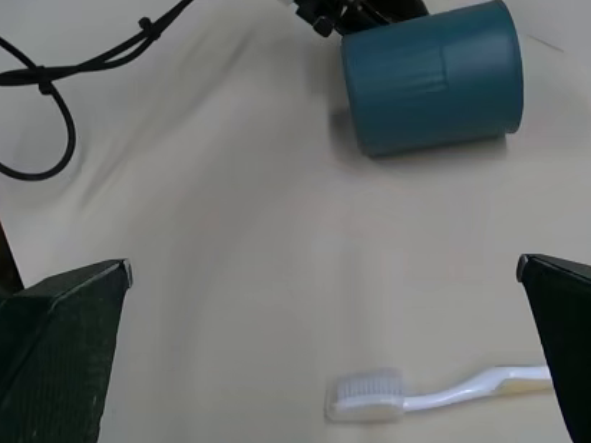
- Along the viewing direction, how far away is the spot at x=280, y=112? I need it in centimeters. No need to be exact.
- Roughly 42 cm
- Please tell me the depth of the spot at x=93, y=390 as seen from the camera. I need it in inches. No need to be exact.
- Roughly 3 in
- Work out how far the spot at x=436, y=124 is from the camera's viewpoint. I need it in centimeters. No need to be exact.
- Roughly 33 cm
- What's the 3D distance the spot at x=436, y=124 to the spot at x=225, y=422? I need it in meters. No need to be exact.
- Roughly 0.20 m
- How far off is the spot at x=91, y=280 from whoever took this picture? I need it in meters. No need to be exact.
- Roughly 0.08 m
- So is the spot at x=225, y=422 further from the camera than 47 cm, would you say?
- No
